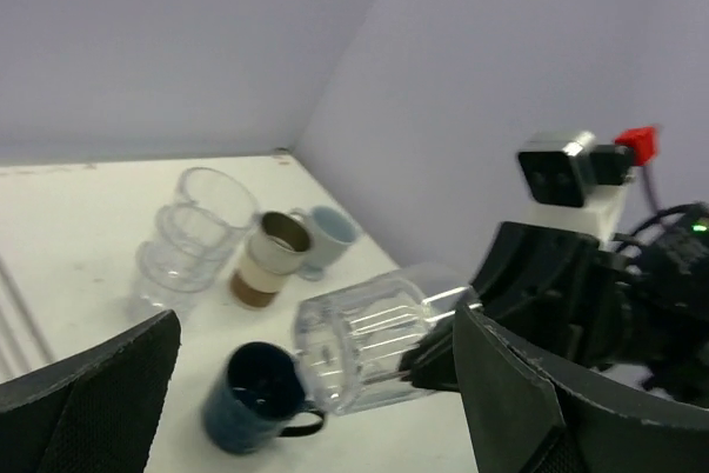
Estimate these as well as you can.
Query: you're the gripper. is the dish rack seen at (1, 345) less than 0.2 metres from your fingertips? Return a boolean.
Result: False
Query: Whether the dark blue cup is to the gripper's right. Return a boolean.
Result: False
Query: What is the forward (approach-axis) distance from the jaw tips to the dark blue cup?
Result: 0.140 metres.
